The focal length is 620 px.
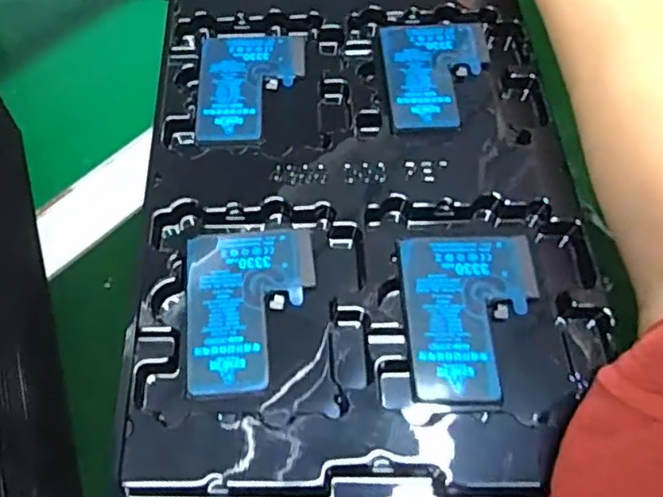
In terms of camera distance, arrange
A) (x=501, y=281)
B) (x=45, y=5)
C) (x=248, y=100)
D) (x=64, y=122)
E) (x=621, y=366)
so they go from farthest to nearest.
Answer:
(x=45, y=5) > (x=64, y=122) > (x=248, y=100) > (x=501, y=281) > (x=621, y=366)

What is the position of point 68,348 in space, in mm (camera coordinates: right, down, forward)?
(-156, 59, 357)

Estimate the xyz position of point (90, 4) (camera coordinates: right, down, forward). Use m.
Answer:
(-0.203, -0.205, 0.487)

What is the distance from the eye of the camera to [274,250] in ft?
0.96

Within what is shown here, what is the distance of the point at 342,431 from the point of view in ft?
0.86

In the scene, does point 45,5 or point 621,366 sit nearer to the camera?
point 621,366

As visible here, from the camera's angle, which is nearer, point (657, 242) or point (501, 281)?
point (657, 242)

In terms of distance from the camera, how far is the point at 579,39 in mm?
307

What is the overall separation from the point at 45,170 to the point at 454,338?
0.29 metres

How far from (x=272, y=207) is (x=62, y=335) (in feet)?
0.53

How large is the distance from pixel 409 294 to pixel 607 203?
0.319 feet

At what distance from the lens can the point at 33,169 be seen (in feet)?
1.31

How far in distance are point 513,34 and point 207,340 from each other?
25.1 centimetres

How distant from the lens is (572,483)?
23.7 cm

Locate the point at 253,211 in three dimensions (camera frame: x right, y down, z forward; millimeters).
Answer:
(-39, -18, 300)

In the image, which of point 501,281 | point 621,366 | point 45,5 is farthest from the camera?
point 45,5

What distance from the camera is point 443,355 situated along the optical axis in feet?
0.90

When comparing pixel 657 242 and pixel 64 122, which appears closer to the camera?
pixel 657 242

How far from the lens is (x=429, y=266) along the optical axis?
0.29 metres

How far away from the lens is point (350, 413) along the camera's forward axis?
26.4cm

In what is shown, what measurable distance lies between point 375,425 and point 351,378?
0.02 m

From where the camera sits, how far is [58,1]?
1.599ft

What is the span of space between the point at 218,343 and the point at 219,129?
12.0 cm
